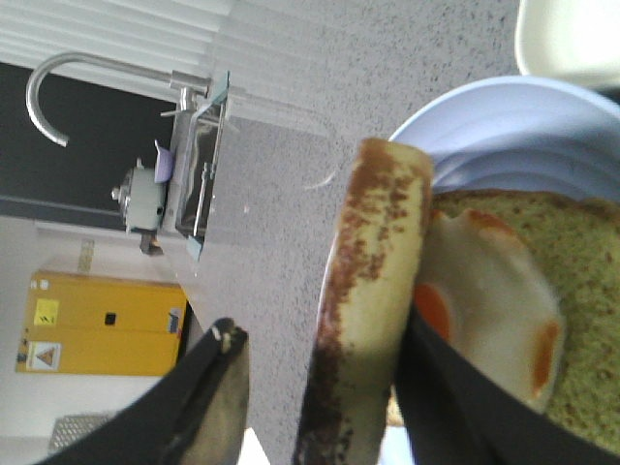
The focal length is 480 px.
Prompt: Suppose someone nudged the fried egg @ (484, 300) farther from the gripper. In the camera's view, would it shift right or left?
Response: right

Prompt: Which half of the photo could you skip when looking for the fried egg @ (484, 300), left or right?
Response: left

